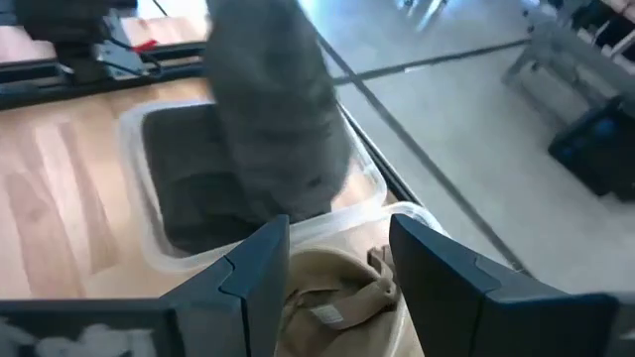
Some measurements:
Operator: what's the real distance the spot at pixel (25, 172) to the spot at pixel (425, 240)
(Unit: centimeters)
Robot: Around 52.0 cm.
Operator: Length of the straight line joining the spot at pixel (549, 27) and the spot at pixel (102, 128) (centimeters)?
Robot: I'd say 305.3 cm.
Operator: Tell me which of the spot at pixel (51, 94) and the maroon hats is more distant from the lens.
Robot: I don't see the maroon hats anywhere in the frame.
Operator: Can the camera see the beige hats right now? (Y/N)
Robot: Y
